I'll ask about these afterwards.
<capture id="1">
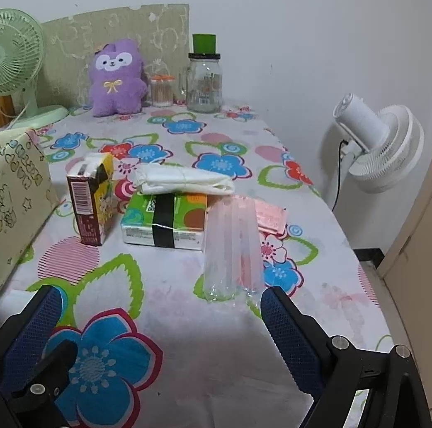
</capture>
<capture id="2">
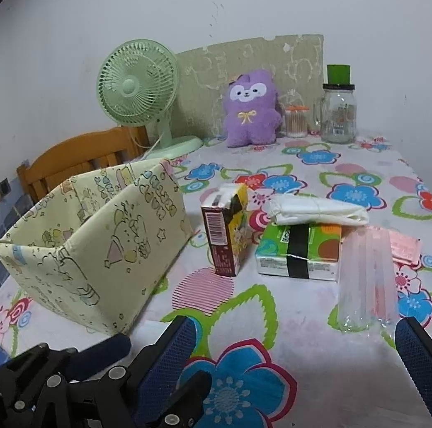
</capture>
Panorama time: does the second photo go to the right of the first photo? no
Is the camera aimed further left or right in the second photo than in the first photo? left
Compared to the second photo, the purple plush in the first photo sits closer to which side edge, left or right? left
